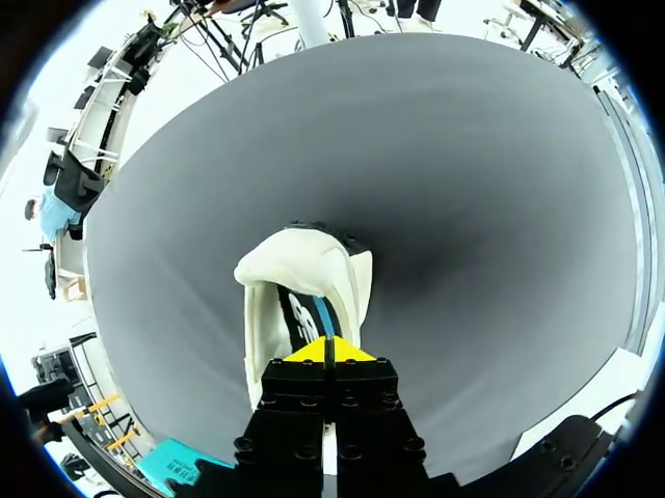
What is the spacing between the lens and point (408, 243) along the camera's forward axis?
0.20 metres

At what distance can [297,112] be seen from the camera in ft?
0.71

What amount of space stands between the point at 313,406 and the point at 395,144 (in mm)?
227

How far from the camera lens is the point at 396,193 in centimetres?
20.0

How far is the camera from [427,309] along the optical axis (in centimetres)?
19.5

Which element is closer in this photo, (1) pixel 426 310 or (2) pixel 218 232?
(1) pixel 426 310

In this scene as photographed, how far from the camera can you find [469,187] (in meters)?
0.19

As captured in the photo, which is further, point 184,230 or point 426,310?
point 184,230

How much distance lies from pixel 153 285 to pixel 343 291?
1.078ft

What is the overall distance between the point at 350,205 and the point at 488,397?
0.965 ft

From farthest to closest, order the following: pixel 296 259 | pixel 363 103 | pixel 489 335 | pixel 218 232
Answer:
pixel 218 232, pixel 363 103, pixel 489 335, pixel 296 259

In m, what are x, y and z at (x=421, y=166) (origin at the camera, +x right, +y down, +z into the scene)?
(0.091, -0.088, 0.195)

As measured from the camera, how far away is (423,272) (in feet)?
0.64

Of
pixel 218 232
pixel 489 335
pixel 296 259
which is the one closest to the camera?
pixel 296 259

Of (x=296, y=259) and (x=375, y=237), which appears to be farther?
(x=375, y=237)

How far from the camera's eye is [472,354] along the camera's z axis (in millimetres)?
185

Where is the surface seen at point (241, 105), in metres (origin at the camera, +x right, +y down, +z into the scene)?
(-0.123, -0.206, 0.233)

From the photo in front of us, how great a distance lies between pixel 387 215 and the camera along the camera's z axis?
0.20 metres

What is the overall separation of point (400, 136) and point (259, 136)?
16.3cm

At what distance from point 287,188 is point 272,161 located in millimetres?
39

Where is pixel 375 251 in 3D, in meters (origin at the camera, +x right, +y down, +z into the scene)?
(0.043, -0.003, 0.205)

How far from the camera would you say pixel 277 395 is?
0.07 meters

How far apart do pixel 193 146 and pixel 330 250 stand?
0.936ft
